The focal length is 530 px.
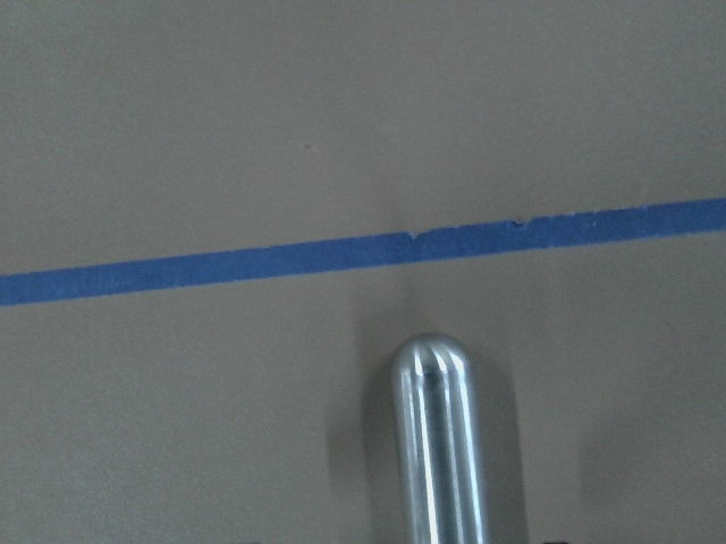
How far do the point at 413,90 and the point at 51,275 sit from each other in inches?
5.04

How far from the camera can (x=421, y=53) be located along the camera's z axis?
15.7 centimetres

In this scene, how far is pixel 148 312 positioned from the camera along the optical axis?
0.551 ft

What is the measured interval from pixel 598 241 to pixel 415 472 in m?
0.088

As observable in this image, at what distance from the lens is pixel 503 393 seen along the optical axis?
0.538 ft

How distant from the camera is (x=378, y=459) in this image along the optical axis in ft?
0.551

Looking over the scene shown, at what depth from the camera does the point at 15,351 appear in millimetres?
171

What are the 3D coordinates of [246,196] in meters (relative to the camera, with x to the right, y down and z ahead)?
(-0.036, -0.024, 0.163)

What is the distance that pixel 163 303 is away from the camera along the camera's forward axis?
0.167 metres

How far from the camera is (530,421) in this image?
16.4cm

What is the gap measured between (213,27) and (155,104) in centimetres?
2.9

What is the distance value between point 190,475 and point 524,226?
0.133 metres

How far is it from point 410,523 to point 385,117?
0.123m

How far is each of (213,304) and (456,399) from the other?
0.080 meters

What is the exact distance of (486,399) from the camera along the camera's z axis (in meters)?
0.164

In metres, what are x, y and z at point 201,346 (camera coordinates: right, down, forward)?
(-0.052, 0.023, 0.168)

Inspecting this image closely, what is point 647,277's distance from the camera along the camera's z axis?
15.9 cm

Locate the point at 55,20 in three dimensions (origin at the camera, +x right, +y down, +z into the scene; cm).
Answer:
(-9.5, -7.9, 16.2)
